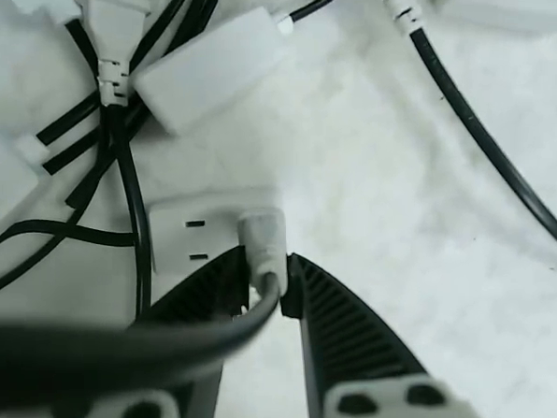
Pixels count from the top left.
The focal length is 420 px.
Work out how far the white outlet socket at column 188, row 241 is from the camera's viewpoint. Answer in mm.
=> 165 millimeters
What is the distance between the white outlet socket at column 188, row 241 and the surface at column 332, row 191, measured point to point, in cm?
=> 6.0 centimeters
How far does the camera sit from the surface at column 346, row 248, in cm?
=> 16.6 centimeters
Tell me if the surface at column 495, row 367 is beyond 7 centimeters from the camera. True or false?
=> true
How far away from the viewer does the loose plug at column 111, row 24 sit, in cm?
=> 14.8 centimeters
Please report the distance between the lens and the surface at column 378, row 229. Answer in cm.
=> 16.5 centimeters
